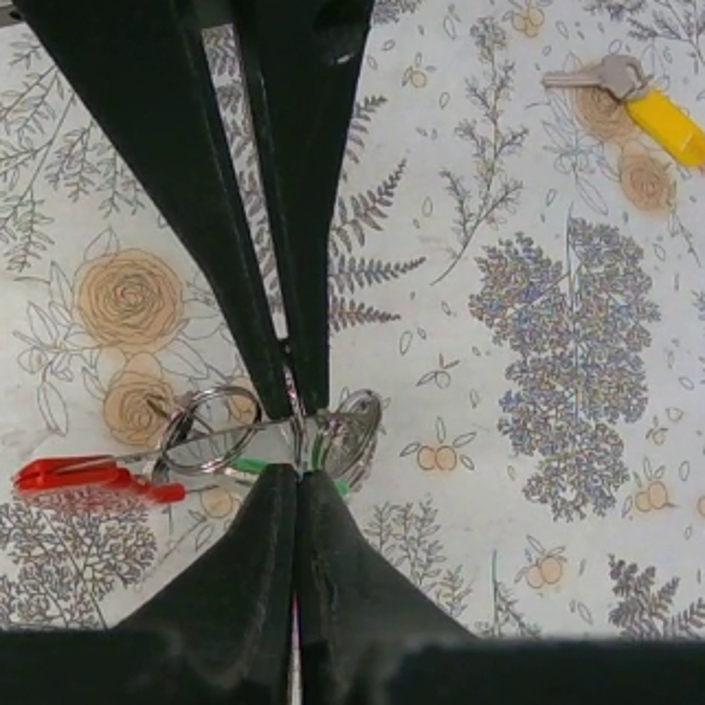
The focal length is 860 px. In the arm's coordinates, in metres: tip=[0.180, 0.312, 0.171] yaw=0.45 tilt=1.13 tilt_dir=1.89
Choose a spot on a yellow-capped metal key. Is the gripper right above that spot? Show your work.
Yellow-capped metal key: pixel (618, 75)
Going straight down, the gripper lands at: (188, 543)
Offset right in the image: about 0.189 m
Offset up in the image: about 0.212 m
Image right, in the arm's axes = (cos(yaw), sin(yaw)) = (cos(0.45), sin(0.45)) = (0.900, 0.435)
Image up, in the arm's axes = (-sin(yaw), cos(yaw)) = (-0.435, 0.900)
Move = offset right * image right + offset up * image up = 0.189 * (0.900, 0.435) + 0.212 * (-0.435, 0.900) = (0.078, 0.273) m
Target = tip + move = (0.180, 0.312) + (0.078, 0.273) = (0.258, 0.585) m
Length of the move = sqrt(0.078^2 + 0.273^2) = 0.284 m
Lined up (within 0.02 m)? 0.284 >= 0.02, so no
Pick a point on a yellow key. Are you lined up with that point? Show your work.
Yellow key: pixel (653, 110)
Going straight down, the gripper lands at: (188, 543)
Offset right in the image: about 0.205 m
Offset up in the image: about 0.195 m
Image right, in the arm's axes = (cos(yaw), sin(yaw)) = (cos(0.45), sin(0.45)) = (0.900, 0.435)
Image up, in the arm's axes = (-sin(yaw), cos(yaw)) = (-0.435, 0.900)
Move = offset right * image right + offset up * image up = 0.205 * (0.900, 0.435) + 0.195 * (-0.435, 0.900) = (0.100, 0.265) m
Target = tip + move = (0.180, 0.312) + (0.100, 0.265) = (0.280, 0.577) m
Length of the move = sqrt(0.100^2 + 0.265^2) = 0.283 m
Lined up (within 0.02 m)? 0.283 >= 0.02, so no
